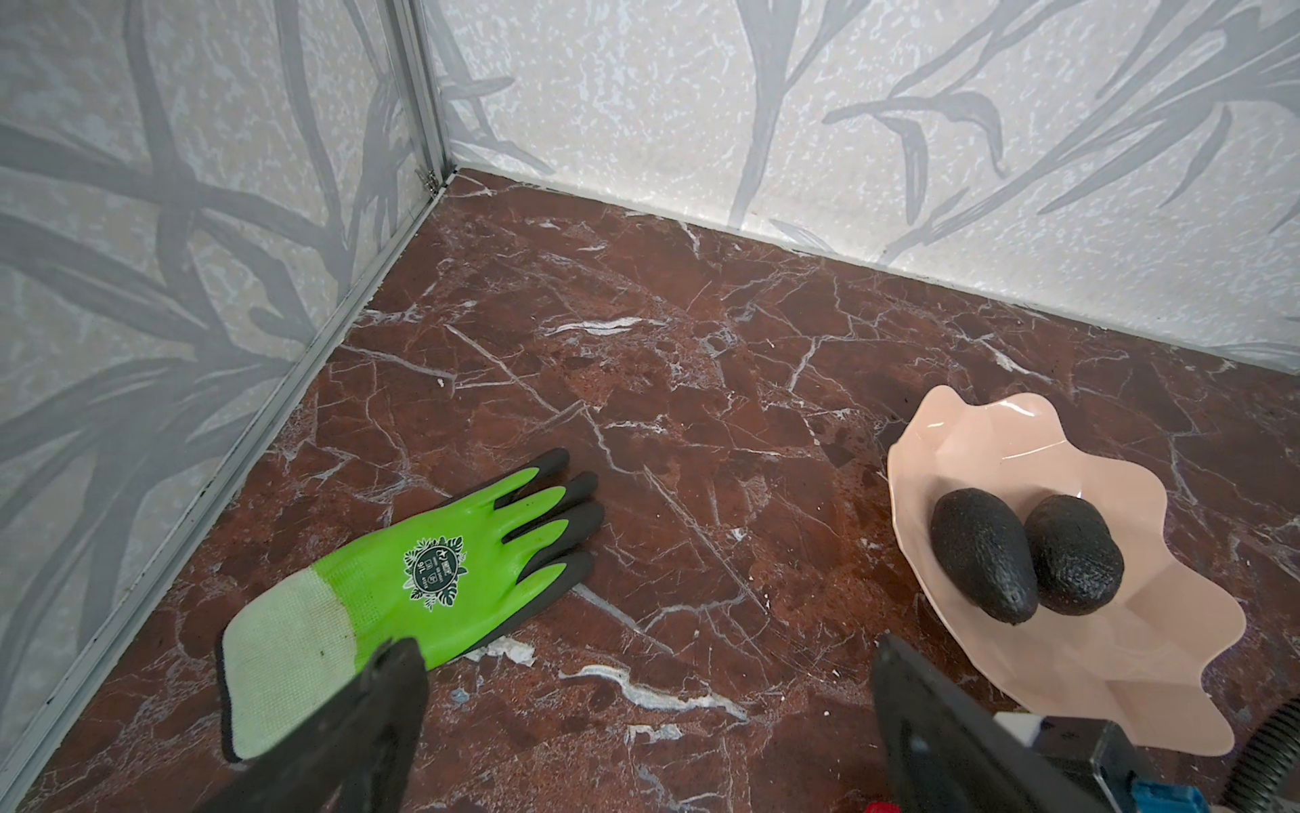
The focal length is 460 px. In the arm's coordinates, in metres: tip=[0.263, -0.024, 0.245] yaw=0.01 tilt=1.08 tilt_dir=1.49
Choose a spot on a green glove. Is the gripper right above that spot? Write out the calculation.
Green glove: at (444, 580)
Where the gripper would land: (583, 722)
Error right in the image: about -0.097 m
Error up in the image: about 0.074 m
Image right, in the arm's axes = (cos(yaw), sin(yaw)) = (cos(0.01), sin(0.01)) = (1.000, 0.010)
Image up, in the arm's axes = (-sin(yaw), cos(yaw)) = (-0.010, 1.000)
Move = error right * image right + error up * image up = -0.097 * (1.000, 0.010) + 0.074 * (-0.010, 1.000) = (-0.098, 0.073) m
New position = tip + move = (0.263, -0.024) + (-0.098, 0.073) = (0.165, 0.049) m
Length of the move = sqrt((-0.098)^2 + 0.073^2) = 0.122 m
Lined up (within 0.02 m)? 0.122 >= 0.02, so no
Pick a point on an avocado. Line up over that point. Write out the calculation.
Avocado: at (977, 532)
Where the gripper would land: (583, 722)
Error right in the image: about 0.282 m
Error up in the image: about 0.106 m
Image right, in the arm's axes = (cos(yaw), sin(yaw)) = (cos(0.01), sin(0.01)) = (1.000, 0.010)
Image up, in the arm's axes = (-sin(yaw), cos(yaw)) = (-0.010, 1.000)
Move = error right * image right + error up * image up = 0.282 * (1.000, 0.010) + 0.106 * (-0.010, 1.000) = (0.281, 0.109) m
New position = tip + move = (0.263, -0.024) + (0.281, 0.109) = (0.544, 0.085) m
Length of the move = sqrt(0.281^2 + 0.109^2) = 0.301 m
Lined up before moving (within 0.02 m)? 0.301 >= 0.02, so no
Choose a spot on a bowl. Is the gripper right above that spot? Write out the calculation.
Bowl: at (1112, 664)
Where the gripper would land: (583, 722)
Error right in the image: about 0.375 m
Error up in the image: about 0.027 m
Image right, in the arm's axes = (cos(yaw), sin(yaw)) = (cos(0.01), sin(0.01)) = (1.000, 0.010)
Image up, in the arm's axes = (-sin(yaw), cos(yaw)) = (-0.010, 1.000)
Move = error right * image right + error up * image up = 0.375 * (1.000, 0.010) + 0.027 * (-0.010, 1.000) = (0.375, 0.031) m
New position = tip + move = (0.263, -0.024) + (0.375, 0.031) = (0.638, 0.007) m
Length of the move = sqrt(0.375^2 + 0.031^2) = 0.376 m
Lined up (within 0.02 m)? 0.376 >= 0.02, so no
